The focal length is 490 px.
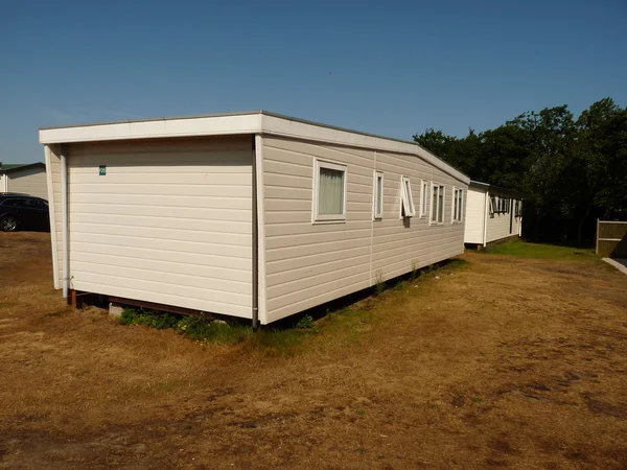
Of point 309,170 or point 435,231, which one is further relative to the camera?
point 435,231

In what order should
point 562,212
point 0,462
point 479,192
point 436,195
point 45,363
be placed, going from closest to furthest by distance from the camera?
point 0,462 → point 45,363 → point 436,195 → point 479,192 → point 562,212

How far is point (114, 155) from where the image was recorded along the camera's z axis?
6797mm

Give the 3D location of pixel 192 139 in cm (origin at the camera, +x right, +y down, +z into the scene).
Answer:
(-148, -117, 604)

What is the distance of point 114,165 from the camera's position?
22.3 feet

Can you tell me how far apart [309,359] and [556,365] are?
272 centimetres

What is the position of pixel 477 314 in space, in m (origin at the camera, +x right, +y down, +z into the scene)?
(2.59, 1.27, 7.80)

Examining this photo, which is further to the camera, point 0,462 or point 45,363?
point 45,363

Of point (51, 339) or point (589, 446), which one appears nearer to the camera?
point (589, 446)

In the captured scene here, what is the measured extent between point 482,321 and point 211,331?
13.2ft

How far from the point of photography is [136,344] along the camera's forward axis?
19.7 ft

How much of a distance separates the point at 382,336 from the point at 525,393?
2.17 metres

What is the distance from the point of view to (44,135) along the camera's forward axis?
7.14m

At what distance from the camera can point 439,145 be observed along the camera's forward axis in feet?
131

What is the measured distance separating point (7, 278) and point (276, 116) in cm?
786

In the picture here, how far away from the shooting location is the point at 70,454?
338cm

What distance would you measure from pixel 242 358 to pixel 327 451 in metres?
2.15

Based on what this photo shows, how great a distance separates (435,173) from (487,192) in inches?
316

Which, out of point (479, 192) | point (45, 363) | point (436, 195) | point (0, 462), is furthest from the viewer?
point (479, 192)

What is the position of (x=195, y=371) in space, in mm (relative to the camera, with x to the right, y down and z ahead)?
(-1223, 1418, 5125)

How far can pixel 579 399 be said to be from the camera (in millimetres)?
4465

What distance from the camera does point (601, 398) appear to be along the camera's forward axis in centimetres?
450

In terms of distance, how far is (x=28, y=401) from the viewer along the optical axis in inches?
171
